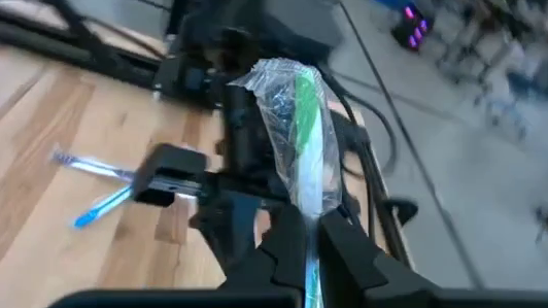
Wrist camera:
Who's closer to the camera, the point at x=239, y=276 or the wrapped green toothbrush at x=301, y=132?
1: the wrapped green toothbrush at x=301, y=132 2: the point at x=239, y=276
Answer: 2
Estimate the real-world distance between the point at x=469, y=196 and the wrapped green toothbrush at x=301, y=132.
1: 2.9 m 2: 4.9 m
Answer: 1
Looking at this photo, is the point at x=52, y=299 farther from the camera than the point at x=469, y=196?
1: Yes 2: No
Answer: 2
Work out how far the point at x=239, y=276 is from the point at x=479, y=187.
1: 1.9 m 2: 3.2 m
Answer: 2
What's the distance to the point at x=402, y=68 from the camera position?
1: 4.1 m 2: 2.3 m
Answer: 1
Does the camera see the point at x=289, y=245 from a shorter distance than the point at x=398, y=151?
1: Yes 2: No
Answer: 1
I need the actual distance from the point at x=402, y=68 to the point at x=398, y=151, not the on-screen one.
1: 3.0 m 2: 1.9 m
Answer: 2
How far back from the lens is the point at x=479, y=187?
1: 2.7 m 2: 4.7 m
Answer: 1
